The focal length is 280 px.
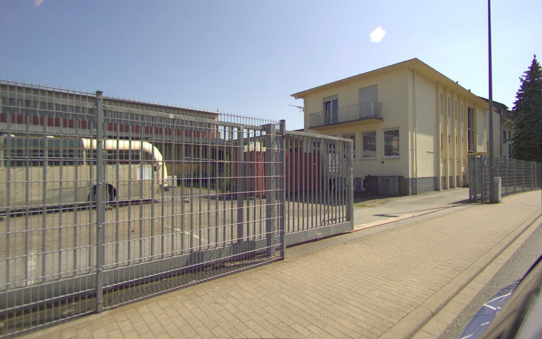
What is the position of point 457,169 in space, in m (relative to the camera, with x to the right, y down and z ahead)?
(14.13, 0.22, 20.80)

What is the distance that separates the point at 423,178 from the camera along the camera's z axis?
56.3ft

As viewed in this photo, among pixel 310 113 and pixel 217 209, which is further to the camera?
pixel 310 113

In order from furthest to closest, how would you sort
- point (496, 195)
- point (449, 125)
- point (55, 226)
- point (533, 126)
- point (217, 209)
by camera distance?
point (533, 126) → point (449, 125) → point (496, 195) → point (217, 209) → point (55, 226)

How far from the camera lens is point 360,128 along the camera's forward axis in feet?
60.2

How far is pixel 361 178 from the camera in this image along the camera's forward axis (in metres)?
18.3

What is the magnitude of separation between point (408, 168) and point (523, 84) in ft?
83.0

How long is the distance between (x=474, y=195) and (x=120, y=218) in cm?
1442

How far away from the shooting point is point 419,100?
55.3 feet

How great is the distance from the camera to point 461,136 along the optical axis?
864 inches

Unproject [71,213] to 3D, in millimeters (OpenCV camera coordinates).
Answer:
(-7374, 1729, 10546)

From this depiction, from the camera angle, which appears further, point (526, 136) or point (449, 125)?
point (526, 136)

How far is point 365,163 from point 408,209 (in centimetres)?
792

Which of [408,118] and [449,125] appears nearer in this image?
[408,118]

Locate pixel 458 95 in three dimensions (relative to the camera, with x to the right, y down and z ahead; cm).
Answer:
(1490, -526, 2181)

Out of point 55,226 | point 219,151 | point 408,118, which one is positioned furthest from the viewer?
point 408,118

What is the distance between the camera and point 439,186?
18782mm

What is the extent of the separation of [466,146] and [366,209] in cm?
1782

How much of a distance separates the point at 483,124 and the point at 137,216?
30662mm

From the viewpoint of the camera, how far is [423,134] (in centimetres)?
1716

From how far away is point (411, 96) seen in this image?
16.1 meters

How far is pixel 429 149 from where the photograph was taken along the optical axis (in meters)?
17.7

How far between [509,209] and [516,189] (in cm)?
949
